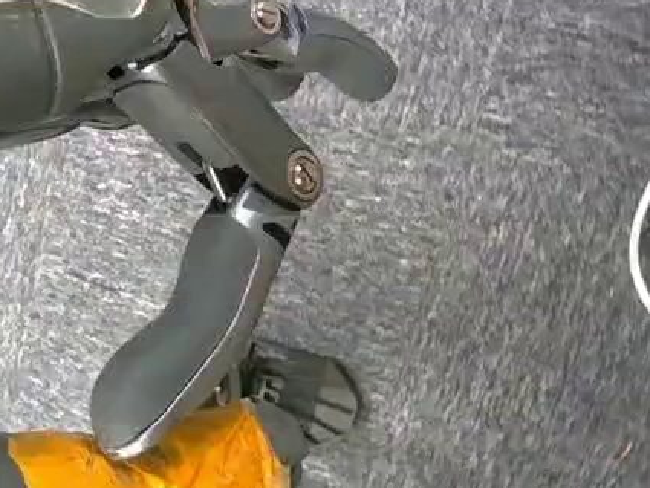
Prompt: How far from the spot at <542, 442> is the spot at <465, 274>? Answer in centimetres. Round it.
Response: Best guess: 18 cm.

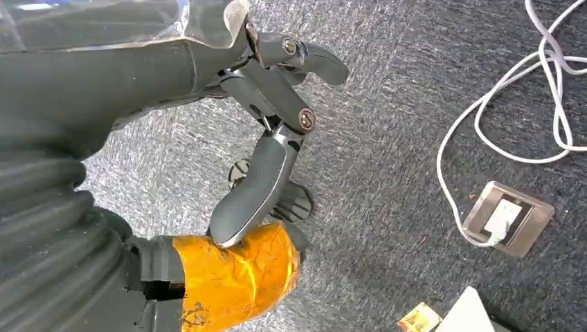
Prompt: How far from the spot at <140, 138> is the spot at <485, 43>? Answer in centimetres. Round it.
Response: Best guess: 91 cm.

